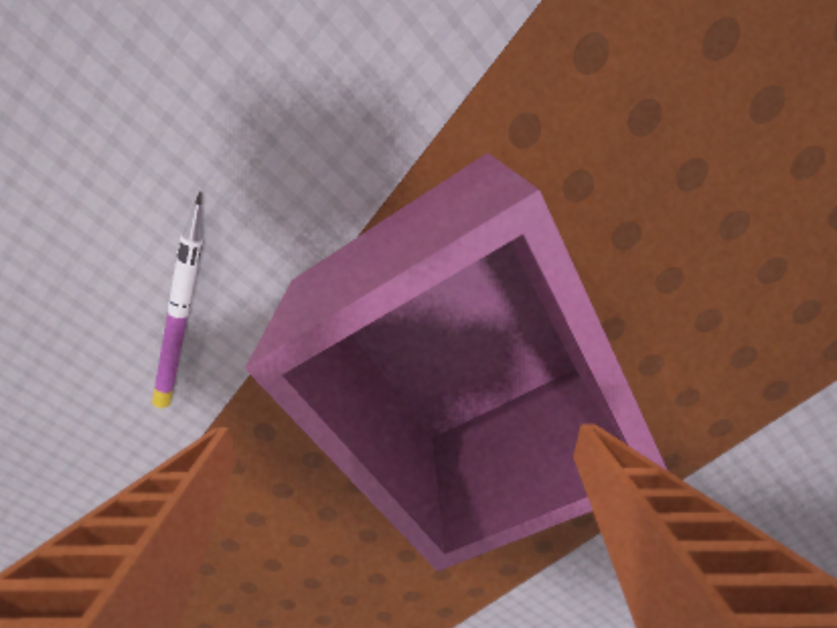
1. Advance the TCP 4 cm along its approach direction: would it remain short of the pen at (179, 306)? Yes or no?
Yes.
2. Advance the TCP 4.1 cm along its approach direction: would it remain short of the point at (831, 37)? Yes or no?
Yes.
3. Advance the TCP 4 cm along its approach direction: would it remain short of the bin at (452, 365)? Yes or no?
Yes.
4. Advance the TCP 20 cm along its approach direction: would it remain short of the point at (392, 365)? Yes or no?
No.
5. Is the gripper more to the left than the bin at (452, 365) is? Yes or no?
Yes.
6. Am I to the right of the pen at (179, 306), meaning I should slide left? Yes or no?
Yes.
